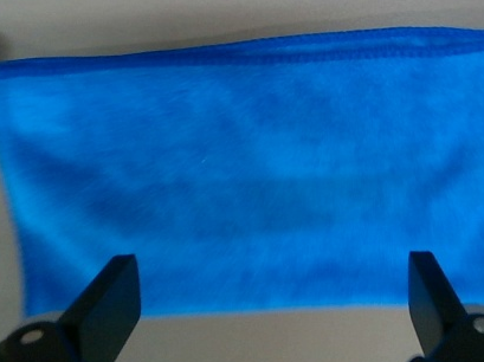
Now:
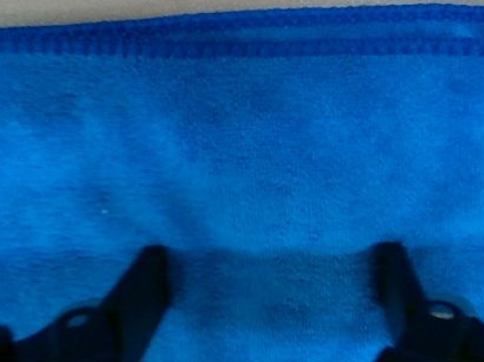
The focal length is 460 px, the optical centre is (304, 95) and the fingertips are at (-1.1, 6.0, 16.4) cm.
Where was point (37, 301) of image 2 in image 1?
[164, 215]
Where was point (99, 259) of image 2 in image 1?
[201, 189]
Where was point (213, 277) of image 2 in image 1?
[273, 195]
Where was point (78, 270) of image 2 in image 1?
[188, 196]
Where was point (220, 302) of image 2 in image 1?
[278, 210]
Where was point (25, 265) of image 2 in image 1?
[157, 194]
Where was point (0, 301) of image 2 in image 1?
[143, 215]
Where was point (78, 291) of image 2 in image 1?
[189, 209]
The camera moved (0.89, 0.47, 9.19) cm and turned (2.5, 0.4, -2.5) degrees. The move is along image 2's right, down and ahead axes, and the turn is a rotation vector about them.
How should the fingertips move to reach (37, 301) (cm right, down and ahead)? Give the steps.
In image 1: (164, 215)
Lens distortion: small
Corrected for the turn = (164, 215) rotated by (-2.5, -0.4, 2.5) degrees = (153, 231)
Disparity in x = 153 − 37 = 116 px
Pixels from centre = 153 − 304 = -151 px
Depth = (focal length × move right − pixels from centre × move ahead) ÷ disparity = (460 × 0.89 − (-151) × 9.19) ÷ 116 = (409.4 − (-1387.69)) ÷ 116 = 1797.09 ÷ 116 = 15.5 cm
Right of the camera = (x − centre x) × depth ÷ focal length = (37 − 304) × 15.5 ÷ 460 = -9.0 cm
Down from the camera = (y − centre y) × depth ÷ focal length = (301 − 95) × 15.5 ÷ 460 = 6.9 cm
From the fingertips = (right, down, depth) − fingertips = (-9.0, 6.9, 15.5) − (-1.1, 6.0, 16.4) = (-7.9, 0.9, -0.9) cm
Between the fingers? no
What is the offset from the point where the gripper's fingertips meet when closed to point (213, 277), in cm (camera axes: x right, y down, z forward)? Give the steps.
In image 1: (273, 195)
Lens distortion: small
Corrected for the turn = (273, 195) rotated by (-2.5, -0.4, 2.5) degrees = (265, 215)
Disparity in y = 215 − 277 = -62 px
Pixels from centre = 215 − 95 = 120 px
Depth = (focal length × move down − pixels from centre × move ahead) ÷ disparity = (460 × 0.47 − 120 × 9.19) ÷ (-62) = (216.2 − 1102.8) ÷ (-62) = -886.6 ÷ (-62) = 14.3 cm
Right of the camera = (x − centre x) × depth ÷ focal length = (213 − 304) × 14.3 ÷ 460 = -2.8 cm
Down from the camera = (y − centre y) × depth ÷ focal length = (277 − 95) × 14.3 ÷ 460 = 5.7 cm
From the fingertips = (right, down, depth) − fingertips = (-2.8, 5.7, 14.3) − (-1.1, 6.0, 16.4) = (-1.7, -0.3, -2.1) cm
Between the fingers? yes
